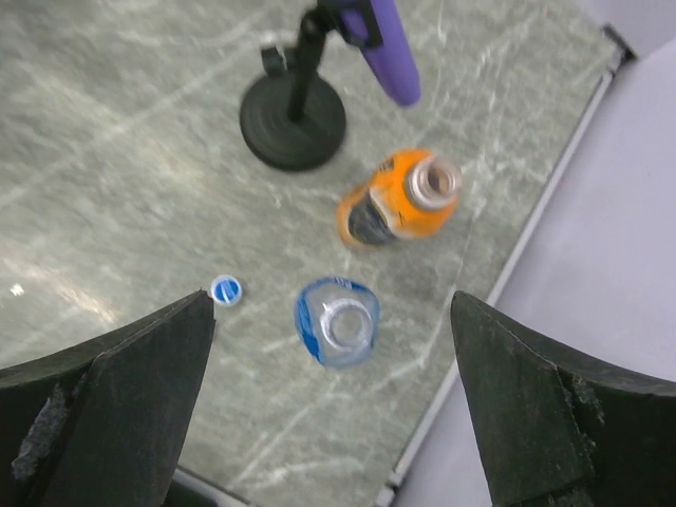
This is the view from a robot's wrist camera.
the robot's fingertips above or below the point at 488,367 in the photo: Above
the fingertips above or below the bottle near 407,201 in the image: Below
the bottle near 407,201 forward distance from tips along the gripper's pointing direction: 12.2 cm
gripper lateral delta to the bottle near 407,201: Right by 4.5 cm
